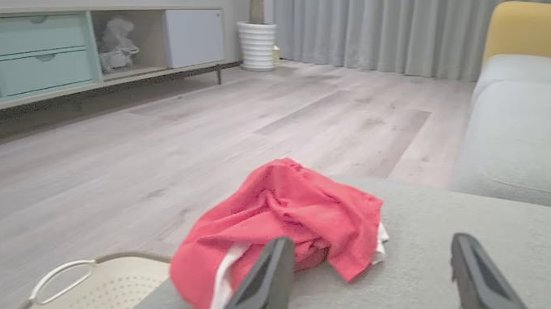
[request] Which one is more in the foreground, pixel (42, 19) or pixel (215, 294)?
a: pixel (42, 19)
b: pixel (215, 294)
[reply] b: pixel (215, 294)
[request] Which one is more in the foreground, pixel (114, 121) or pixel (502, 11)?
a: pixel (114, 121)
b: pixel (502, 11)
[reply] a: pixel (114, 121)
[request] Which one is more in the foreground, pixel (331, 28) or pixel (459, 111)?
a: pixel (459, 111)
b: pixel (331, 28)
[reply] a: pixel (459, 111)
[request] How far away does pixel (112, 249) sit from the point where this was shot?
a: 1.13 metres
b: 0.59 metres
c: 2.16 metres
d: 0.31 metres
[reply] a: 1.13 metres
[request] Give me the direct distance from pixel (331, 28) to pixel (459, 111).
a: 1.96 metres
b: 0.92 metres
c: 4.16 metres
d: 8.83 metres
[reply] a: 1.96 metres
